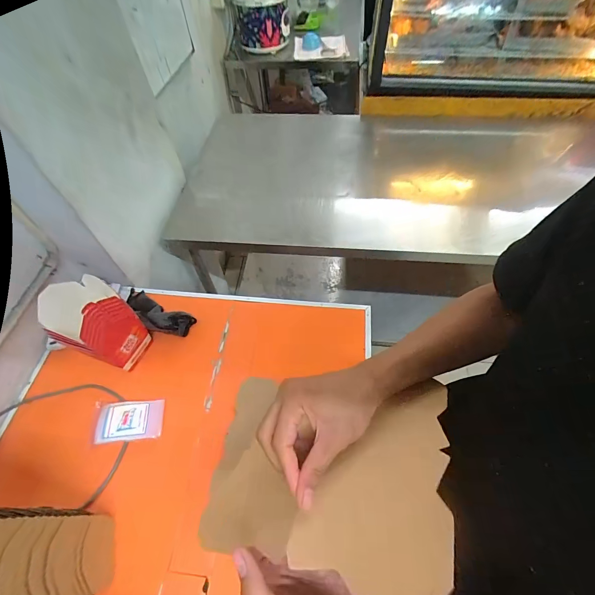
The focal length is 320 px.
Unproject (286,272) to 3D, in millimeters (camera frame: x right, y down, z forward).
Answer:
(-56, -129, 1640)

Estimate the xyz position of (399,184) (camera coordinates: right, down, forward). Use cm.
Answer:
(45.4, -50.3, 141.6)

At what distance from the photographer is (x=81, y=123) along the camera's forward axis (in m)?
0.655

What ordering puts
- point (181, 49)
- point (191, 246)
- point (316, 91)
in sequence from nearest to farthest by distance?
1. point (191, 246)
2. point (181, 49)
3. point (316, 91)

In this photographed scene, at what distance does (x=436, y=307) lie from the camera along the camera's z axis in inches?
60.04

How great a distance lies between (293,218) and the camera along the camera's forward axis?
0.944 metres

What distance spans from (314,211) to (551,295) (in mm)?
711

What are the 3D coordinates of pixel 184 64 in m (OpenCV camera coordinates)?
(-0.397, -0.818, 1.117)

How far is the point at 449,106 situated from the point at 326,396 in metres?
1.300

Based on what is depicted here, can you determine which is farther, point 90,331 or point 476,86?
point 476,86

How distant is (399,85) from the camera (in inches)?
45.57

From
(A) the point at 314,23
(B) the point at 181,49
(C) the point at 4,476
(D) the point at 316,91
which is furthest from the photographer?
(D) the point at 316,91

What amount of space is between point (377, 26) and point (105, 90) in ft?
3.985

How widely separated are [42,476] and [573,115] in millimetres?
1893

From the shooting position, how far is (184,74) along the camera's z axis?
112.6 cm

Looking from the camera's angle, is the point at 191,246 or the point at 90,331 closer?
the point at 90,331

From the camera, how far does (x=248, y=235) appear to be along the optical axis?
2.904ft

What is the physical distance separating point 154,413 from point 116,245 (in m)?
0.442

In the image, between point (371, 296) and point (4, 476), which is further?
point (371, 296)

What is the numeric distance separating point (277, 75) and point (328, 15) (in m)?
0.424

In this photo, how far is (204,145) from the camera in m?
1.373

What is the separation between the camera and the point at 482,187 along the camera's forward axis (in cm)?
136.9

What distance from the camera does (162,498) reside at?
0.728m
